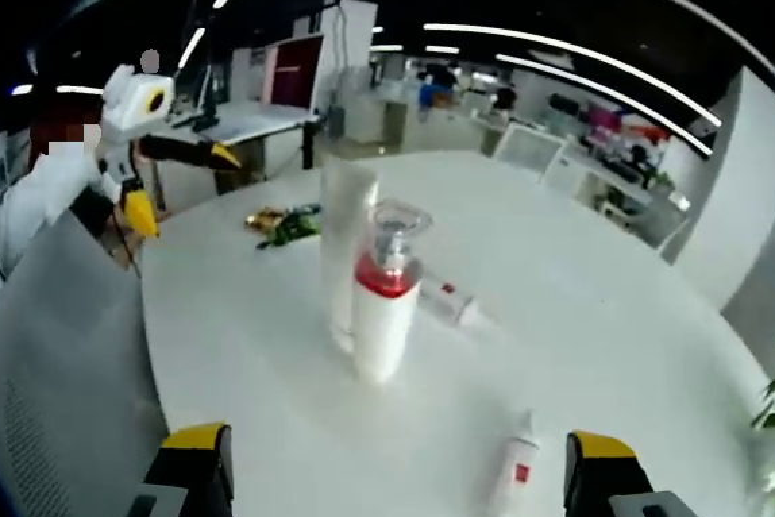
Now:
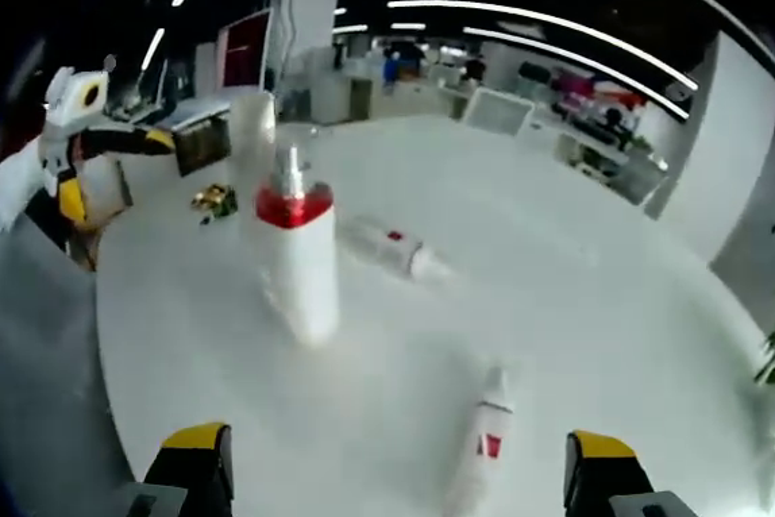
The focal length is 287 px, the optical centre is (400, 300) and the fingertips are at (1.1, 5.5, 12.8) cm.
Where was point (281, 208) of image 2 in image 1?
[381, 280]
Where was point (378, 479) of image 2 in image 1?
[428, 499]
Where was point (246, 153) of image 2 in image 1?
[342, 219]
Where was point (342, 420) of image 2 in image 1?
[398, 451]
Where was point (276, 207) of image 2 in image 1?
[376, 278]
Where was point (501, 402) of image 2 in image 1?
[530, 439]
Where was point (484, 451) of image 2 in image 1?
[514, 477]
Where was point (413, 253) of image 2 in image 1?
[463, 307]
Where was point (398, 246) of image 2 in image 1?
[450, 299]
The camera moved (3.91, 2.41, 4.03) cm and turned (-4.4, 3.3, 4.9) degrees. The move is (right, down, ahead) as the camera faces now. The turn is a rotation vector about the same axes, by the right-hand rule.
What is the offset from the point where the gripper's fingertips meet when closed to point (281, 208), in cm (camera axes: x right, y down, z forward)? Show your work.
In image 1: (381, 280)
Lens distortion: too large to triangulate
Depth ≈ 13.8 cm
Right of the camera ≈ -6.4 cm
Down from the camera ≈ -4.9 cm
From the fingertips = (right, down, depth) - fingertips = (-6.4, -4.9, 13.8) - (1.1, 5.5, 12.8) = (-7.5, -10.4, 1.0) cm
If I closed now, would that point be between the fingertips? no
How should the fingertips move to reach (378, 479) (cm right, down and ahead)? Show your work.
In image 1: (428, 499)
Lens distortion: too large to triangulate
Depth ≈ 16.3 cm
Right of the camera ≈ -1.5 cm
Down from the camera ≈ 11.9 cm
From the fingertips = (right, down, depth) - fingertips = (-1.5, 11.9, 16.3) - (1.1, 5.5, 12.8) = (-2.6, 6.4, 3.5) cm
If I closed now, would that point be between the fingertips? no
